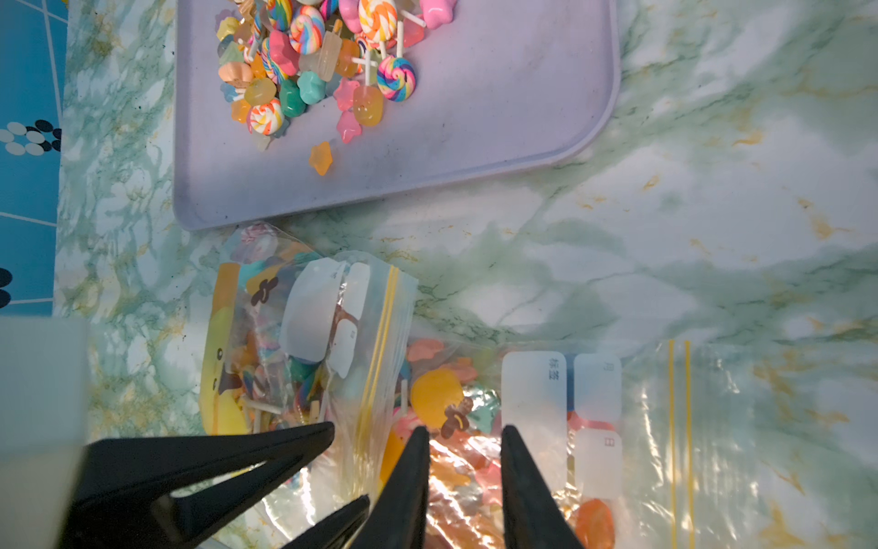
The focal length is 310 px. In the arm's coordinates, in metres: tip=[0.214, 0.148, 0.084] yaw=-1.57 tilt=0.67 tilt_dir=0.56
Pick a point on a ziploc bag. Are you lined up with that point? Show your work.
Ziploc bag: at (586, 403)
Where the gripper would land if lowered straight down: (501, 395)
Error right in the image ≈ 0.037 m
Error up in the image ≈ 0.000 m
Image right, in the arm's axes = (cos(yaw), sin(yaw)) = (cos(-1.57), sin(-1.57)) = (0.001, -1.000)
Image up, in the arm's axes = (-sin(yaw), cos(yaw)) = (1.000, 0.001)
Move = error right · image right + error up · image up = 0.037 · (0.001, -1.000) + 0.000 · (1.000, 0.001) = (0.000, -0.037) m
Goal = tip + move = (0.214, 0.148) + (0.000, -0.037) = (0.214, 0.111) m
Distance to move = √(0.000² + (-0.037)²) = 0.037 m
Lined up (within 0.02 m)? 0.037 ≥ 0.02, so no
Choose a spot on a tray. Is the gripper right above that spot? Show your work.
Tray: at (510, 104)
Where the gripper would land if lowered straight down: (501, 395)
Error right in the image ≈ 0.002 m
Error up in the image ≈ 0.143 m
Image right, in the arm's axes = (cos(yaw), sin(yaw)) = (cos(-1.57), sin(-1.57)) = (0.001, -1.000)
Image up, in the arm's axes = (-sin(yaw), cos(yaw)) = (1.000, 0.001)
Move = error right · image right + error up · image up = 0.002 · (0.001, -1.000) + 0.143 · (1.000, 0.001) = (0.143, -0.002) m
Goal = tip + move = (0.214, 0.148) + (0.143, -0.002) = (0.357, 0.146) m
Distance to move = √(0.143² + (-0.002)²) = 0.143 m
Lined up (within 0.02 m)? 0.143 ≥ 0.02, so no
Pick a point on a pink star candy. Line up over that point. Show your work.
Pink star candy: at (343, 94)
Where the gripper would land if lowered straight down: (501, 395)
Error right in the image ≈ -0.115 m
Error up in the image ≈ 0.175 m
Image right, in the arm's axes = (cos(yaw), sin(yaw)) = (cos(-1.57), sin(-1.57)) = (0.001, -1.000)
Image up, in the arm's axes = (-sin(yaw), cos(yaw)) = (1.000, 0.001)
Move = error right · image right + error up · image up = -0.115 · (0.001, -1.000) + 0.175 · (1.000, 0.001) = (0.175, 0.115) m
Goal = tip + move = (0.214, 0.148) + (0.175, 0.115) = (0.389, 0.263) m
Distance to move = √(0.175² + 0.115²) = 0.209 m
Lined up already (within 0.02 m)? 0.209 ≥ 0.02, so no
